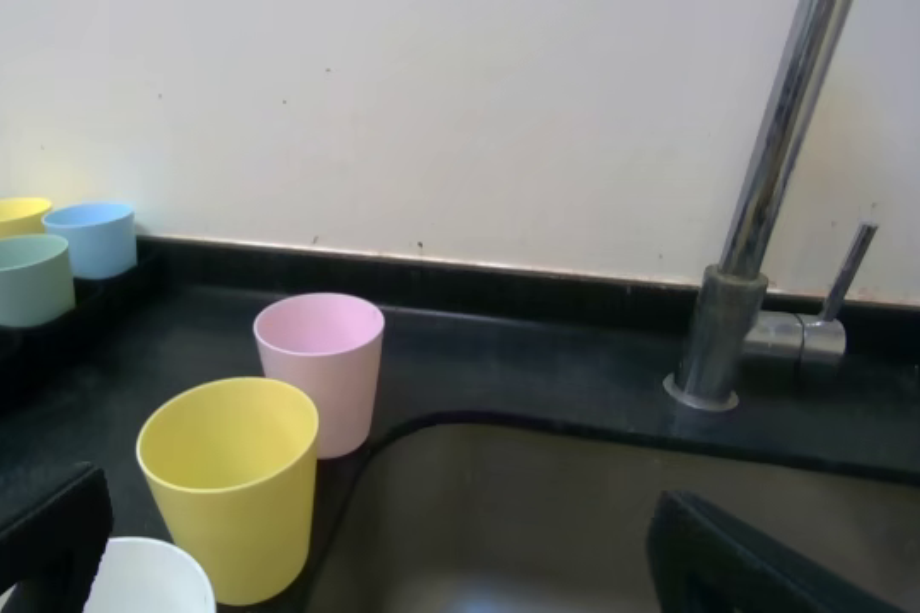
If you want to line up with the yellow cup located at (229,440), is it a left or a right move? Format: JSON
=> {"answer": "left"}
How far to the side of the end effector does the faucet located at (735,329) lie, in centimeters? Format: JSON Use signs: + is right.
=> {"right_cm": 22.5}
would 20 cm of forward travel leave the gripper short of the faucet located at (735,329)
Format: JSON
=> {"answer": true}
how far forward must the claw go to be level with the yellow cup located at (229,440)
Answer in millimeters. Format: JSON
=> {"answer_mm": 143}
